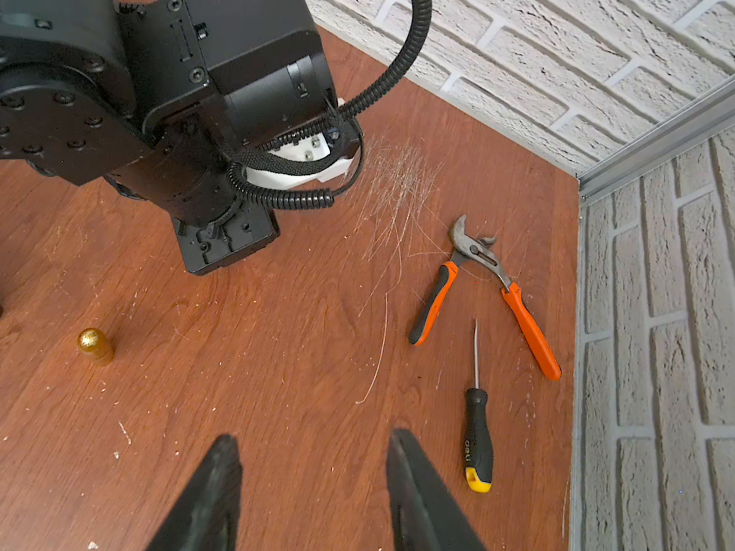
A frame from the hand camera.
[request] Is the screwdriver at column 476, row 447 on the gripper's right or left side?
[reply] From what I can see, right.
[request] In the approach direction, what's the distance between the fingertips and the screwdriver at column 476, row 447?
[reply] Estimated 21.2 centimeters.
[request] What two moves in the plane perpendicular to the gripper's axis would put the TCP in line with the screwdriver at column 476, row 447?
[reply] Go 15.2 centimeters right and 28.0 centimeters down.
